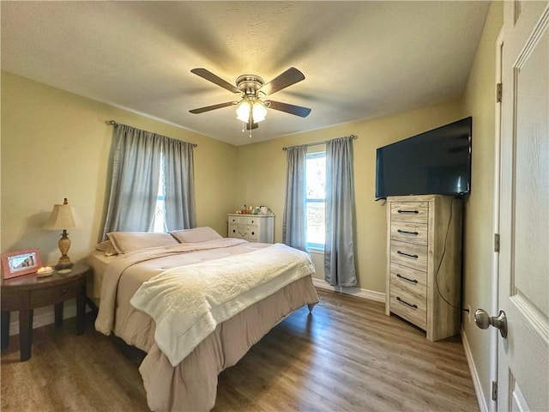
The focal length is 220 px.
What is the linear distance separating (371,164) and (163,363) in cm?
316

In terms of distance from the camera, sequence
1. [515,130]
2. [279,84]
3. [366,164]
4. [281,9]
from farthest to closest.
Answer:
[366,164] > [279,84] > [281,9] > [515,130]

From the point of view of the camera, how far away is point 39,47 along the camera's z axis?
1797 mm

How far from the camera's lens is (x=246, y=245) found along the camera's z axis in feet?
9.32

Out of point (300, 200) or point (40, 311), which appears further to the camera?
point (300, 200)

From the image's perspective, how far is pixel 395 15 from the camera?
1460 mm

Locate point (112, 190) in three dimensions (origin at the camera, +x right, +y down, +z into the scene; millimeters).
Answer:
(-2002, -186, 2760)

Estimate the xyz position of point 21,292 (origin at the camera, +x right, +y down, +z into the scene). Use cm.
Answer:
(-206, 70, 182)

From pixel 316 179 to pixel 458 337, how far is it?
258 cm

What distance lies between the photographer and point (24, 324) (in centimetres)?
180

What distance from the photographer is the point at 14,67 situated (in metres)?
2.06

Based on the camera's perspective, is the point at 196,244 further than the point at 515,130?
Yes

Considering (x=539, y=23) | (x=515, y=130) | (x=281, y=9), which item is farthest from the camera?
(x=281, y=9)

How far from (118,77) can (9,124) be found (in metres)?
1.09

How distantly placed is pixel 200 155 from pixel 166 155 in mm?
662

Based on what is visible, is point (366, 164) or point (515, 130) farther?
point (366, 164)

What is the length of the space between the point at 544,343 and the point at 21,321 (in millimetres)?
3004

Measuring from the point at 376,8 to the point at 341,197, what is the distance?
225 cm

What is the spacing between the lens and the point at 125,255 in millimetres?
2232

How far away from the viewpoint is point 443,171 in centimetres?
212

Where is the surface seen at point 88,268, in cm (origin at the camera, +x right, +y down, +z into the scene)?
(-194, 65, 232)

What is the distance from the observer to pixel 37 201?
7.50 feet

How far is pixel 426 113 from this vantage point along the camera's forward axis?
111 inches
